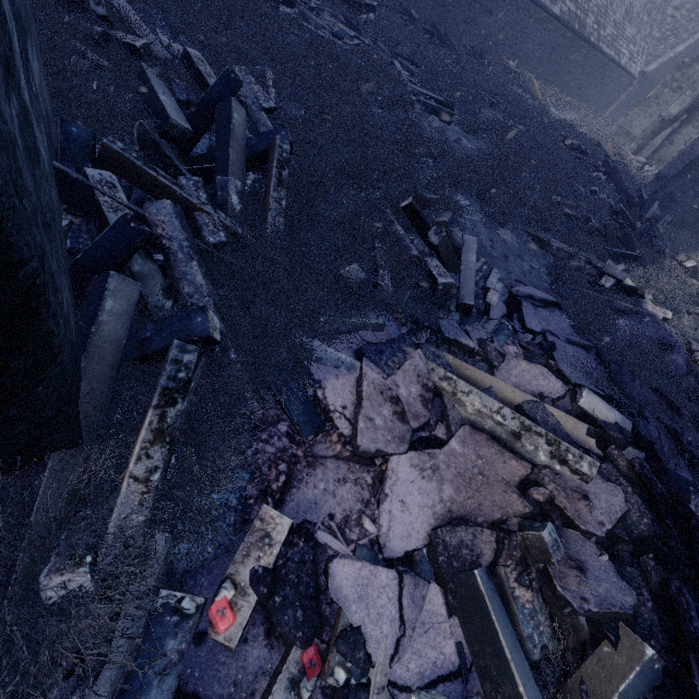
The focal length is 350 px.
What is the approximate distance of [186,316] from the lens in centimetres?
221

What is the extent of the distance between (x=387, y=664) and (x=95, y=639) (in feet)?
4.86

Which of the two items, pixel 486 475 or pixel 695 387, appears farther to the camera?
pixel 695 387

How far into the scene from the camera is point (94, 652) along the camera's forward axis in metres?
1.39

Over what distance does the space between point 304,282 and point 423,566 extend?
235cm

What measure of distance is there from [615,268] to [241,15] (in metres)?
8.14

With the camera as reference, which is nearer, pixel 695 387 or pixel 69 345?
pixel 69 345

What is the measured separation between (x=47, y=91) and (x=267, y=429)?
3342mm

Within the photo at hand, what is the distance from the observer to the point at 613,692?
6.30 feet

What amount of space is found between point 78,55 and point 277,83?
8.34 ft

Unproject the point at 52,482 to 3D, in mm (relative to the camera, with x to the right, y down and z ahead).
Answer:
(-1418, 635, 1672)

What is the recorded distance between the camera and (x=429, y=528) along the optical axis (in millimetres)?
2469

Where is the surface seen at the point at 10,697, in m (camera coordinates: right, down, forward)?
(-1.27, 1.31, 1.31)

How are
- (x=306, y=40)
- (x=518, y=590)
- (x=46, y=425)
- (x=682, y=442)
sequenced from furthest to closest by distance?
(x=306, y=40) > (x=682, y=442) > (x=518, y=590) > (x=46, y=425)

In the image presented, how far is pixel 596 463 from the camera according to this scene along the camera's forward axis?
2.79 metres

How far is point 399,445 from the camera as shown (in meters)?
2.71

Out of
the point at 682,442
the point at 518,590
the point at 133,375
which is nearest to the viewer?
the point at 133,375

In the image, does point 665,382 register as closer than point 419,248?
No

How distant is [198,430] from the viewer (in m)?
2.22

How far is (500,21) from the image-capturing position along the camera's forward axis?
1656cm

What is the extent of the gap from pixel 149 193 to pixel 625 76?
112ft

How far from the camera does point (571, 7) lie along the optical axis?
1806 cm

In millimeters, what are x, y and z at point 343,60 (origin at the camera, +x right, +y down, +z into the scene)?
(-120, -5773, 6984)
